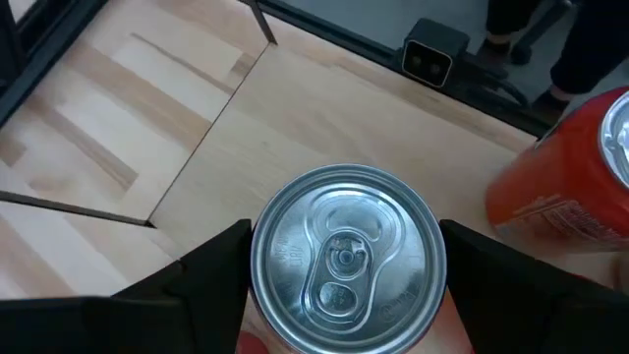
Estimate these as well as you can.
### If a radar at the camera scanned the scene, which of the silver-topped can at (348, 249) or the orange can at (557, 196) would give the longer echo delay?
the orange can

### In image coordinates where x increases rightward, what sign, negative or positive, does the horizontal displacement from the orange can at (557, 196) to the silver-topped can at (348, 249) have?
negative

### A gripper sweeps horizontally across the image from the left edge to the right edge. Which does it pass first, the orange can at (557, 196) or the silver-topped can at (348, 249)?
the silver-topped can

